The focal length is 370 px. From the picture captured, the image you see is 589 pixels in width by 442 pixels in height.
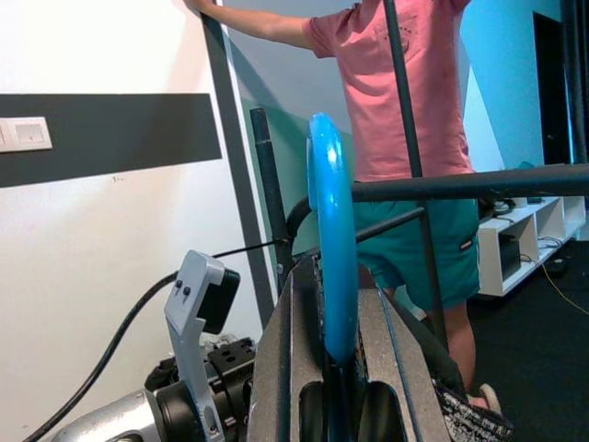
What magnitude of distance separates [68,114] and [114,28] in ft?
0.91

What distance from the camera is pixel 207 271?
0.696 feet

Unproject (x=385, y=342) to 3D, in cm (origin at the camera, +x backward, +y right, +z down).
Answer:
(-7.4, 1.8, 2.5)

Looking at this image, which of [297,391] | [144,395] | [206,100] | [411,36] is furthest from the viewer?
[206,100]

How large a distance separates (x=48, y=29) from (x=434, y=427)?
1188mm

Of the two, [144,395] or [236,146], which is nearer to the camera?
[144,395]

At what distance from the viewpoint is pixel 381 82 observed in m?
0.89

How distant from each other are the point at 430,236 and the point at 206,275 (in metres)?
0.55

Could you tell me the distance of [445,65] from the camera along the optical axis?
2.812 ft

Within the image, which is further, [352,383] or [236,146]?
[236,146]

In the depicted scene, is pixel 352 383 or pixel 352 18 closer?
pixel 352 383

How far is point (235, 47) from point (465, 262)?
0.98m

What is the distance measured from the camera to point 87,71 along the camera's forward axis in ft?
3.22

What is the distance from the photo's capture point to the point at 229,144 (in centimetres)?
123.1

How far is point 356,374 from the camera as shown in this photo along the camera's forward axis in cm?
6.9

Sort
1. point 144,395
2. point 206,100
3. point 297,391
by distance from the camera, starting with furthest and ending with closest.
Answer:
point 206,100 → point 144,395 → point 297,391

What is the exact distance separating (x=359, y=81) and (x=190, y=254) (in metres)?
0.81

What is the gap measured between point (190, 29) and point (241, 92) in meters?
0.24

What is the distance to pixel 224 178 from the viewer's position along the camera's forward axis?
4.014 feet

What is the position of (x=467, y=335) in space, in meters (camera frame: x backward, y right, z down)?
(-0.927, 0.440, 0.303)

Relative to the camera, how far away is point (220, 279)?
0.714ft

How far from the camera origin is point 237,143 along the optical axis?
1248 millimetres

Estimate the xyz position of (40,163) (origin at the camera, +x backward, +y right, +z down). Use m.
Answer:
(-0.926, -0.638, -0.132)
